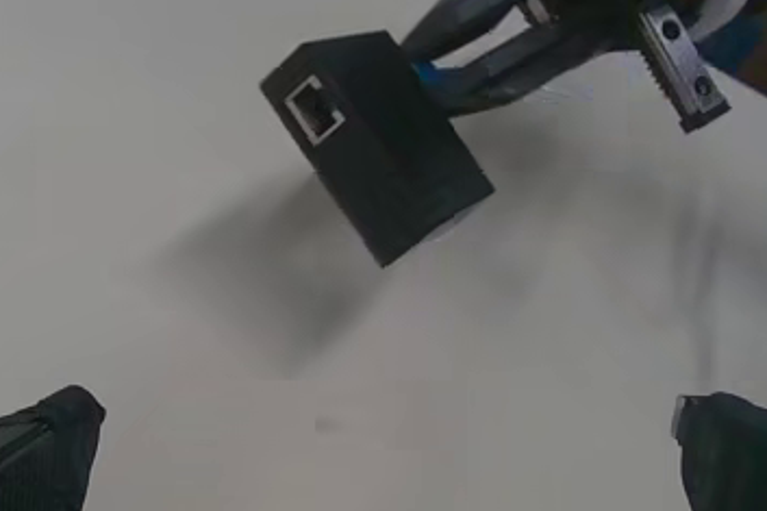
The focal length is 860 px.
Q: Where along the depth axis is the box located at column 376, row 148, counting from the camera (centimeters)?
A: 21.9
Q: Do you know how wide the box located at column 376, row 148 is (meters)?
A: 0.057
